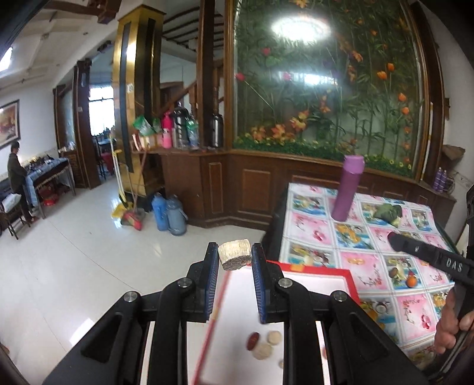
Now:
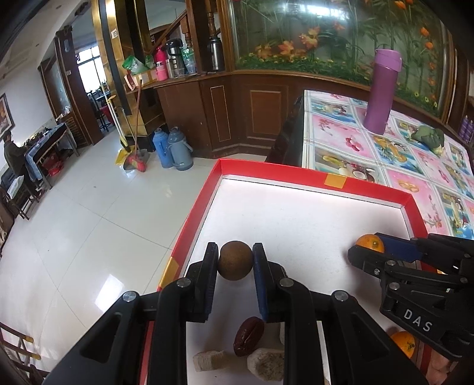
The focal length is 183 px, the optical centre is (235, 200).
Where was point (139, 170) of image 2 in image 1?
[136, 228]
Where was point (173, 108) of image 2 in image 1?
[173, 177]
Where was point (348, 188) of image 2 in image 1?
[306, 270]
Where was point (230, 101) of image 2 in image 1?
[225, 177]
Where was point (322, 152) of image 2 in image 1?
[294, 246]
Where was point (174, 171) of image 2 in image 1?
[169, 234]
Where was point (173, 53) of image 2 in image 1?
[179, 123]
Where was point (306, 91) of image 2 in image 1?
[290, 185]
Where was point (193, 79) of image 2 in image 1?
[195, 154]
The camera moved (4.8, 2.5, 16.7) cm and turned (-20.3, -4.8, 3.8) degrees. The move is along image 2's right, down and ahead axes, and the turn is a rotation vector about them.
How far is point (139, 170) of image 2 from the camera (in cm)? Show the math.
In image 1: (136, 228)
Lens distortion: too large to triangulate
Depth by eye ≈ 163.6 cm
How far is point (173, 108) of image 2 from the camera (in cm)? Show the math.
In image 1: (173, 177)
Lens distortion: too large to triangulate
Depth by eye ≈ 131.7 cm
